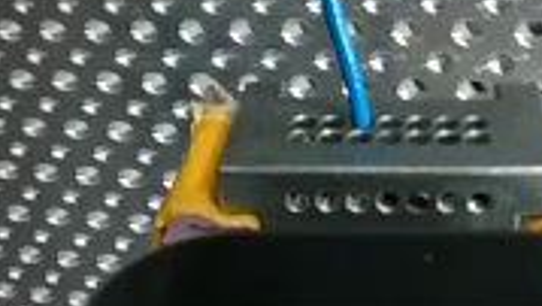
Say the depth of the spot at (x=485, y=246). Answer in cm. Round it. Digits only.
9
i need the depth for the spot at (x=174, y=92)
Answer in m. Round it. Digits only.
0.34
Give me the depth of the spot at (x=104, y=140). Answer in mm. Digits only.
362
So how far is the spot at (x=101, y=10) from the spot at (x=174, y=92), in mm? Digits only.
39
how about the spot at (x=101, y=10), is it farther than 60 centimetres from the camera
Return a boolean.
False
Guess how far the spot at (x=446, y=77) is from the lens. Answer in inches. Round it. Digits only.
11
